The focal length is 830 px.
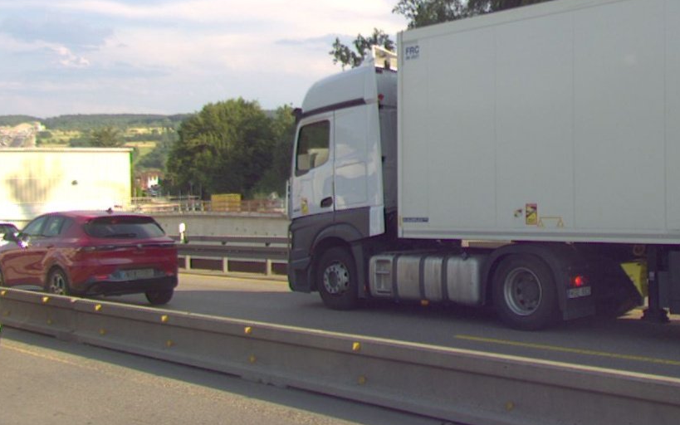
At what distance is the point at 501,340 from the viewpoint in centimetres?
952

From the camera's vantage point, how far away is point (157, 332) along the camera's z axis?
9.04 metres

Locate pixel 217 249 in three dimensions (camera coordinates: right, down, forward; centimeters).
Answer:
(-310, 92, 2220)

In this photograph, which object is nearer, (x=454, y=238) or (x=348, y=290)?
(x=454, y=238)

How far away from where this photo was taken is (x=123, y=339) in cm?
961

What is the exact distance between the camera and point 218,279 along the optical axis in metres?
20.6

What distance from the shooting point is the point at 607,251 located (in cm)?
1109

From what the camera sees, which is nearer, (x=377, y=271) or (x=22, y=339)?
(x=22, y=339)

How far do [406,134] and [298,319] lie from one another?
9.84 ft

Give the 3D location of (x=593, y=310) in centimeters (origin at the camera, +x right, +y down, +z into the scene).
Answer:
(312, 118, 991)

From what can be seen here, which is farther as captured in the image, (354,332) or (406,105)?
(406,105)

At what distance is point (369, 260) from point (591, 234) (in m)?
3.95

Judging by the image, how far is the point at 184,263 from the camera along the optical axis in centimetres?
1370

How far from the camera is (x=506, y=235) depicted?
10319mm

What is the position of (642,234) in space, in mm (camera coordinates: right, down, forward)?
(3360, 234, 8844)

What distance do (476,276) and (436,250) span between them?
1.58m

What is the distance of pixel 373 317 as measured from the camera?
479 inches

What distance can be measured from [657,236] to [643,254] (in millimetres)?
2454

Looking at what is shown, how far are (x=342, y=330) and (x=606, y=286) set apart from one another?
11.3ft

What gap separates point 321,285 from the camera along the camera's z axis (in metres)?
13.3

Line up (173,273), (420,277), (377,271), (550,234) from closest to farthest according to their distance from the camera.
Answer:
1. (550,234)
2. (420,277)
3. (377,271)
4. (173,273)

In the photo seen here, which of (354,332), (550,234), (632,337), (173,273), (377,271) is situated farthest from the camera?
(173,273)

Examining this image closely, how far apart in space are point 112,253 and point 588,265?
707cm
